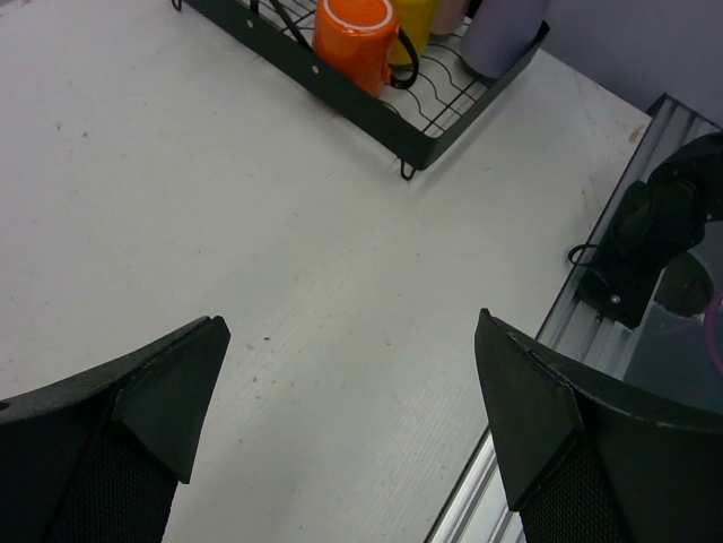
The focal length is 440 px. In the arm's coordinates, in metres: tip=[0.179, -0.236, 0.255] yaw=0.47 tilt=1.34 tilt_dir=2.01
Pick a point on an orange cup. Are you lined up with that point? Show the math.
Orange cup: at (355, 31)
Spot straight below the gripper: (310, 445)
Error right in the picture ≈ 0.014 m
Error up in the picture ≈ 0.357 m
Picture right, in the arm's axes = (cos(yaw), sin(yaw)) = (cos(0.47), sin(0.47)) = (0.892, 0.453)
Picture up, in the arm's axes = (-sin(yaw), cos(yaw)) = (-0.453, 0.892)
Move = error right · picture right + error up · picture up = 0.014 · (0.892, 0.453) + 0.357 · (-0.453, 0.892) = (-0.149, 0.325) m
New position = tip + move = (0.179, -0.236) + (-0.149, 0.325) = (0.030, 0.089) m
Distance to move = √((-0.149)² + 0.325²) = 0.358 m
Lined up (within 0.02 m)? 0.358 ≥ 0.02, so no
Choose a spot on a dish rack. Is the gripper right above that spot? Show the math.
Dish rack: at (418, 136)
Spot straight below the gripper: (310, 445)
Error right in the picture ≈ 0.085 m
Error up in the picture ≈ 0.278 m
Picture right, in the arm's axes = (cos(yaw), sin(yaw)) = (cos(0.47), sin(0.47)) = (0.892, 0.453)
Picture up, in the arm's axes = (-sin(yaw), cos(yaw)) = (-0.453, 0.892)
Move = error right · picture right + error up · picture up = 0.085 · (0.892, 0.453) + 0.278 · (-0.453, 0.892) = (-0.050, 0.286) m
New position = tip + move = (0.179, -0.236) + (-0.050, 0.286) = (0.129, 0.050) m
Distance to move = √((-0.050)² + 0.286²) = 0.290 m
Lined up (within 0.02 m)? 0.290 ≥ 0.02, so no
